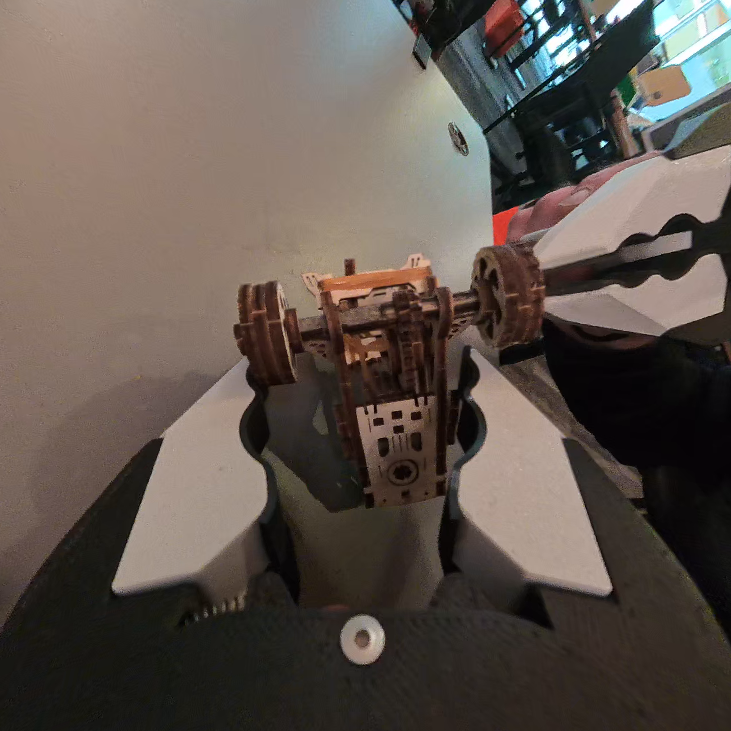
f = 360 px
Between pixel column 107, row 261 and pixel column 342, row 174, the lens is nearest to pixel column 107, row 261.
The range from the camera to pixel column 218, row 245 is 15.6 cm.
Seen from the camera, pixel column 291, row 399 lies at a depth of 15.8 cm.
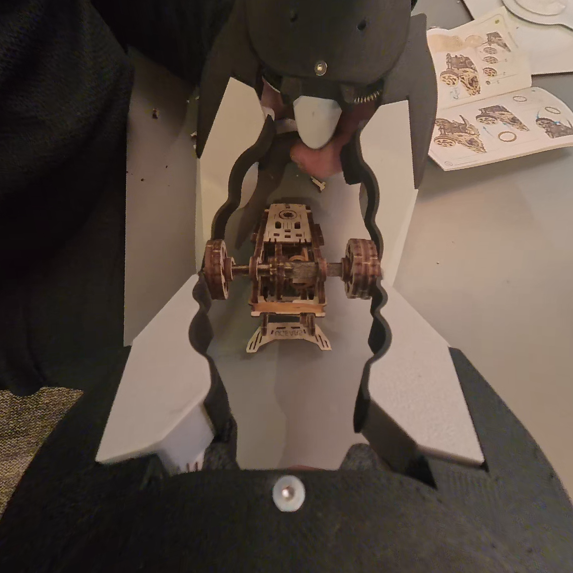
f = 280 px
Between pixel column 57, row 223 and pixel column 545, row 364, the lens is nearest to pixel column 545, row 364.
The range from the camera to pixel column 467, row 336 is 19.9 cm.
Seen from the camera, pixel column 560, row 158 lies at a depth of 26.3 cm.
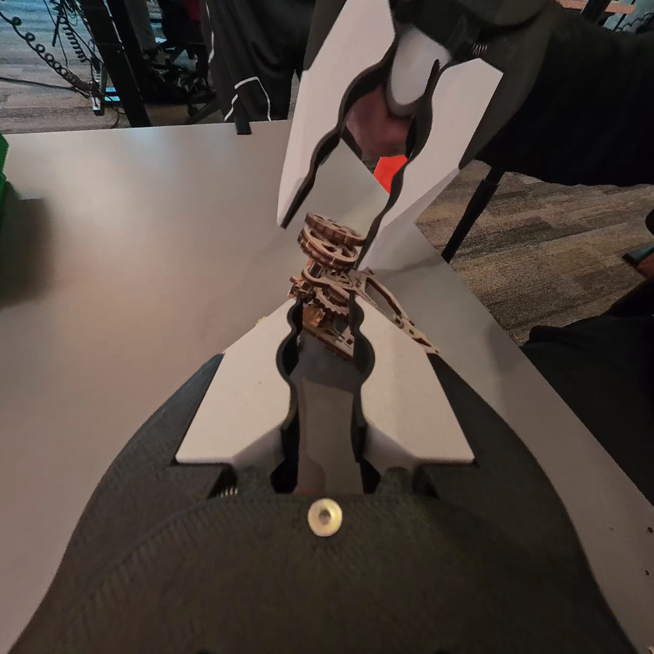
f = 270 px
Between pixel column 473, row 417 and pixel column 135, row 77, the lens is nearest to pixel column 473, row 417.
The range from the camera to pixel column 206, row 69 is 153.5 cm.
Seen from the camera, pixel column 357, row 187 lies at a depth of 32.7 cm.
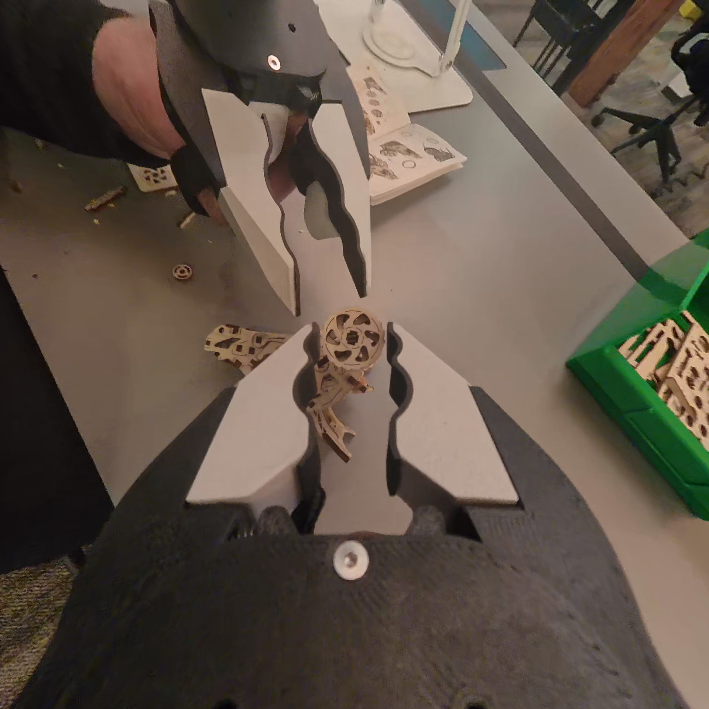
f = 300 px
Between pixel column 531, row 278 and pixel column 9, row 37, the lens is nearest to pixel column 9, row 37.
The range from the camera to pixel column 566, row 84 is 150.6 cm.
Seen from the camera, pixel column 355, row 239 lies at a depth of 16.6 cm.
